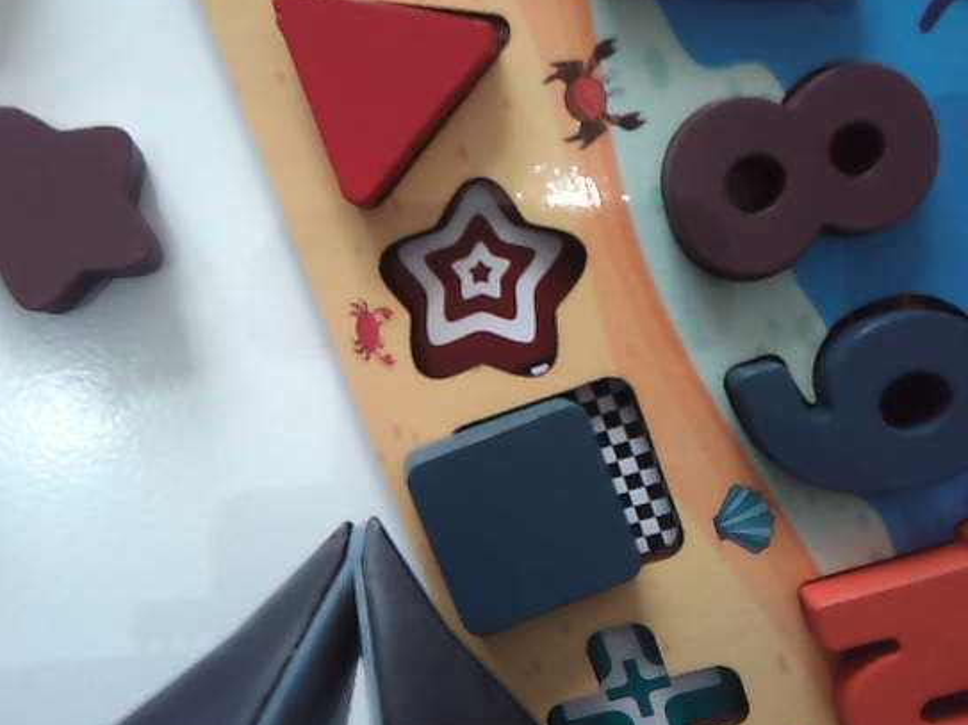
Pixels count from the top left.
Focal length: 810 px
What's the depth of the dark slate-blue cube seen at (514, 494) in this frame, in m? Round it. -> 0.14
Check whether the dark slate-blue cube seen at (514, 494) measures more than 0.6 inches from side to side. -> Yes
